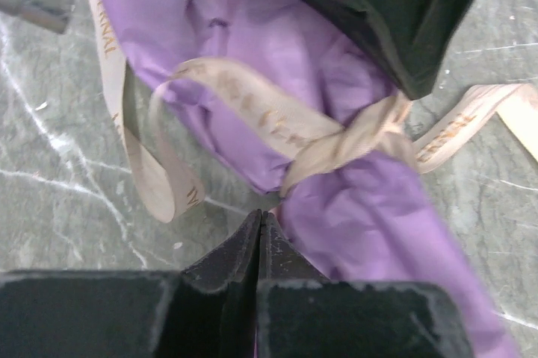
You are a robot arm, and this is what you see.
what's the side-to-side gap from the fingers to the purple paper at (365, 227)
a. right: 4.5 cm
b. left: 4.5 cm

a

Looking at this frame, how far are the fingertips from the cream printed ribbon at (297, 130)?
a. 2.6 cm
b. 4.3 cm

b

